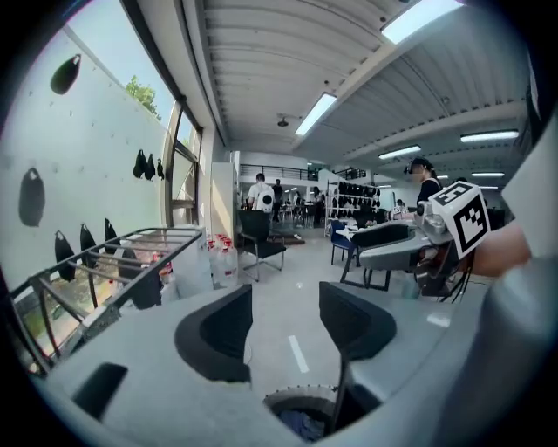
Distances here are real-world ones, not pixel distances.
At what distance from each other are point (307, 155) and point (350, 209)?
206.5 cm

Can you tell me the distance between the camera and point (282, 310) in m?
1.19

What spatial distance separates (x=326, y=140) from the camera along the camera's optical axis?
305.7 centimetres

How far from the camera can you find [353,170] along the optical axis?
14.362 feet

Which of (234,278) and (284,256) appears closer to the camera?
(234,278)

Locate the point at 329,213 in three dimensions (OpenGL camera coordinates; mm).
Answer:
(1470, 228, -4060)

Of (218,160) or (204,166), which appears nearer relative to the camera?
(204,166)

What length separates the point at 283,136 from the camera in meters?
3.00

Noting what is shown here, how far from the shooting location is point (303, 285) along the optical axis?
1.65m

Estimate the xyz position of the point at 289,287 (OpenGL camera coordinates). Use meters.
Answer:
(0.090, -0.863, -1.585)

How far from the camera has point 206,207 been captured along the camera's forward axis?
218.6 cm

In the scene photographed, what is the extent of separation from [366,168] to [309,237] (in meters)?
3.16

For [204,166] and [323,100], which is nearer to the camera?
[323,100]

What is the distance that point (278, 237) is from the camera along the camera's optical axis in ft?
11.28

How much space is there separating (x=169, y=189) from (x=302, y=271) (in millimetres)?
2171

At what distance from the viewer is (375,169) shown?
3987 mm

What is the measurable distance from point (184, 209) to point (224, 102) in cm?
195.8
